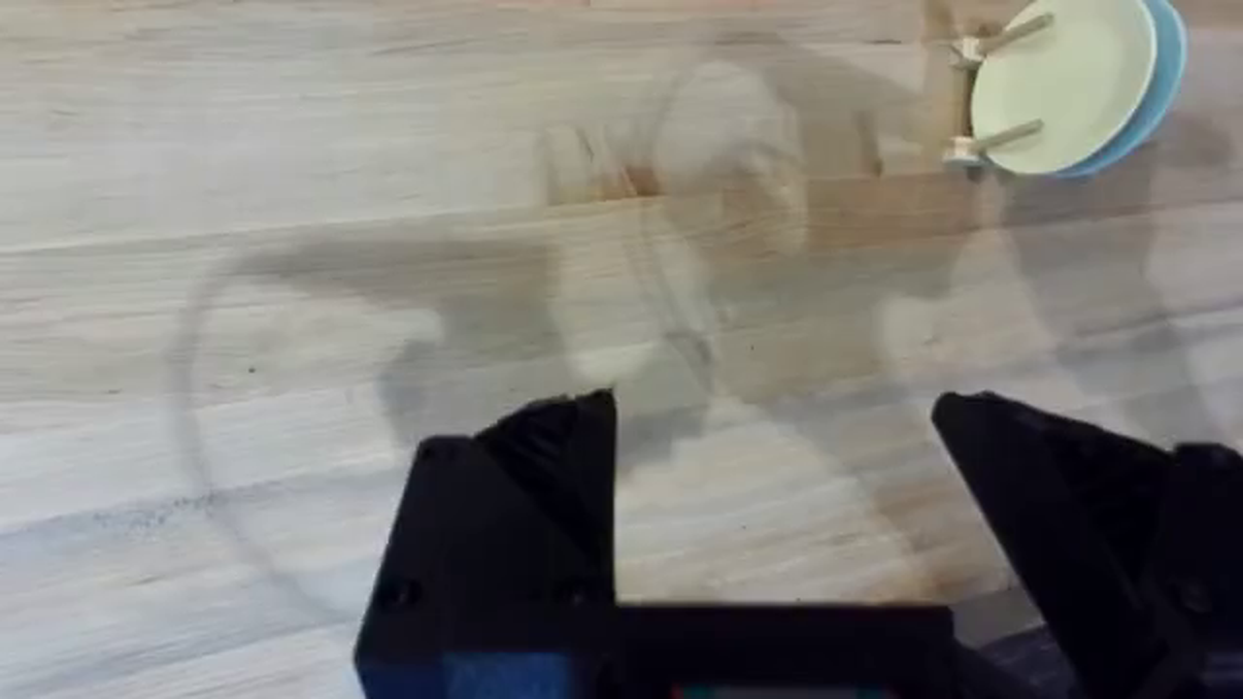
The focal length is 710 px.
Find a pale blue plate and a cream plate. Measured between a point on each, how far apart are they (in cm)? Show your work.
Pale blue plate: at (1172, 30), depth: about 40.3 cm
Cream plate: at (1069, 76), depth: about 43.8 cm
Difference in the image plane: about 3.9 cm
Depth difference = 43.8 - 40.3 = 3.5 cm
Straight-line distance = sqrt(difference in the image plane^2 + depth difference^2) = sqrt(3.9^2 + 3.5^2) = 5.2 cm
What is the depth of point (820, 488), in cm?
49.5
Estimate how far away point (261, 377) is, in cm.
39.4
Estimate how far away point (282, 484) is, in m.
0.400
